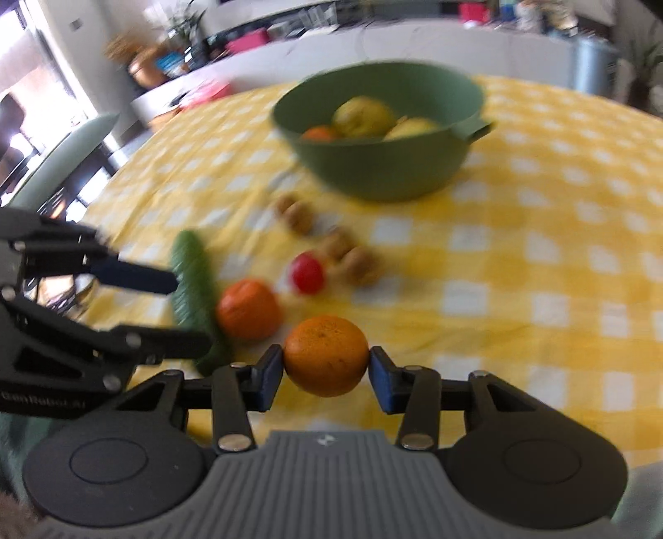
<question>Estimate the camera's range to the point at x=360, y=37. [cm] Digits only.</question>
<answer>125.9</answer>
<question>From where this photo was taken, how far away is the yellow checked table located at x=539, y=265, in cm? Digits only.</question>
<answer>19.3</answer>
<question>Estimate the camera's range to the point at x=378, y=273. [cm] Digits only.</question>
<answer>21.2</answer>
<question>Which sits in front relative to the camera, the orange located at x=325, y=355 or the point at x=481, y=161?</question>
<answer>orange located at x=325, y=355</answer>
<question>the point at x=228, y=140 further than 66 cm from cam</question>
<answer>nope</answer>
